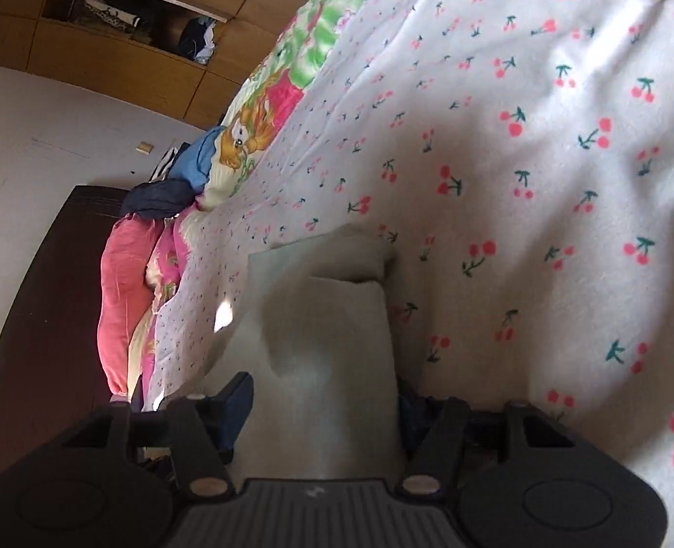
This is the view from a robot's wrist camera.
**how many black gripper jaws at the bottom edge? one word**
Two

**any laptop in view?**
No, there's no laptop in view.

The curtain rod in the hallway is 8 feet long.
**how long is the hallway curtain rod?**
The hallway curtain rod is 8 feet long.

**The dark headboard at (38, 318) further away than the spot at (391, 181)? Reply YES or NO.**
YES.

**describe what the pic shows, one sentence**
A black gripper is over a bed with a cherry-print sheet, with a grey cloth between its jaws and pillows and colorful bedding piled toward a dark headboard.

